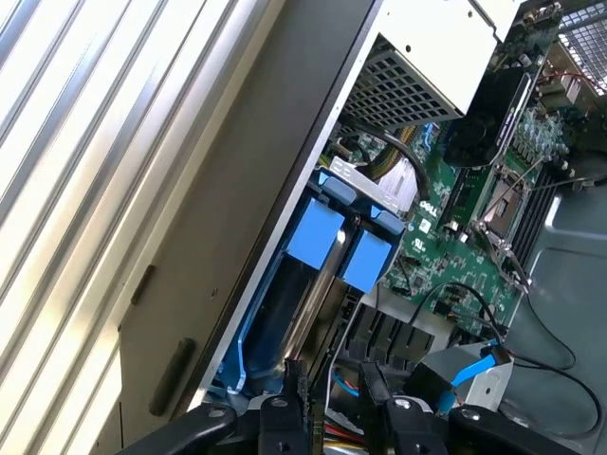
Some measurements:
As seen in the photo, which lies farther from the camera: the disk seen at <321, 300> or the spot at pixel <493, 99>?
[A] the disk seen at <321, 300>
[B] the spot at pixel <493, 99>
B
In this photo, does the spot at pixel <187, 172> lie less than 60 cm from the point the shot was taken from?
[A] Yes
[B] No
A
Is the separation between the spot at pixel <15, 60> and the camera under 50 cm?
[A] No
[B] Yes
B
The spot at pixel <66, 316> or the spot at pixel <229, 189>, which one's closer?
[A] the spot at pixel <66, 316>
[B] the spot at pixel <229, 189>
B
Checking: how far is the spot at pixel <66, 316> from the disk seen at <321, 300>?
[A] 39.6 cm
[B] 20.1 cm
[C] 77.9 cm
B
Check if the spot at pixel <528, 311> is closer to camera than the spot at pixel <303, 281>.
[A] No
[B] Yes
A
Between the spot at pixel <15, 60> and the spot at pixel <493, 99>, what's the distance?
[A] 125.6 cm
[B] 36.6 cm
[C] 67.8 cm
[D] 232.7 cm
B
